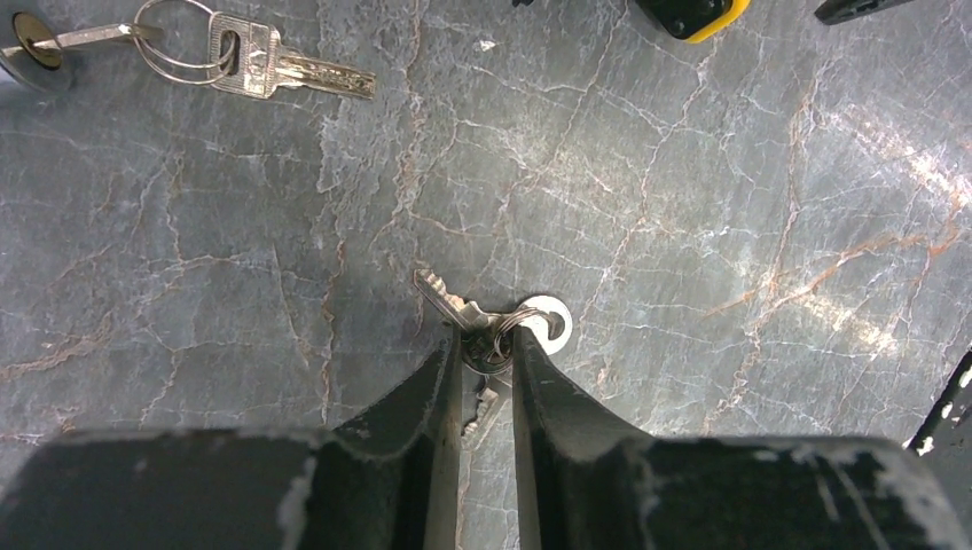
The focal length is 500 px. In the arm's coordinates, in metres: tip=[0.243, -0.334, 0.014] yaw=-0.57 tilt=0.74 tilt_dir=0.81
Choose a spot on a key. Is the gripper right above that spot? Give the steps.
Key: pixel (272, 68)
Spot straight below the gripper: (484, 333)
Offset right in the picture ≈ -0.055 m
Offset up in the picture ≈ 0.075 m
Picture right, in the arm's axes = (cos(yaw), sin(yaw)) = (cos(-0.57), sin(-0.57)) = (0.842, -0.540)
Picture up, in the arm's axes = (-sin(yaw), cos(yaw)) = (0.540, 0.842)
Move = offset right · picture right + offset up · picture up = -0.055 · (0.842, -0.540) + 0.075 · (0.540, 0.842) = (-0.006, 0.093) m
Target = tip + move = (0.243, -0.334) + (-0.006, 0.093) = (0.237, -0.241) m
Length of the move = √((-0.006)² + 0.093²) = 0.093 m
Lined up (within 0.02 m)? 0.093 ≥ 0.02, so no
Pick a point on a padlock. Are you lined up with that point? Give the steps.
Padlock: pixel (34, 69)
Spot straight below the gripper: (484, 333)
Offset right in the picture ≈ -0.099 m
Offset up in the picture ≈ 0.069 m
Picture right, in the arm's axes = (cos(yaw), sin(yaw)) = (cos(-0.57), sin(-0.57)) = (0.842, -0.540)
Picture up, in the arm's axes = (-sin(yaw), cos(yaw)) = (0.540, 0.842)
Move = offset right · picture right + offset up · picture up = -0.099 · (0.842, -0.540) + 0.069 · (0.540, 0.842) = (-0.046, 0.112) m
Target = tip + move = (0.243, -0.334) + (-0.046, 0.112) = (0.197, -0.222) m
Length of the move = √((-0.046)² + 0.112²) = 0.121 m
Lined up (within 0.02 m)? 0.121 ≥ 0.02, so no
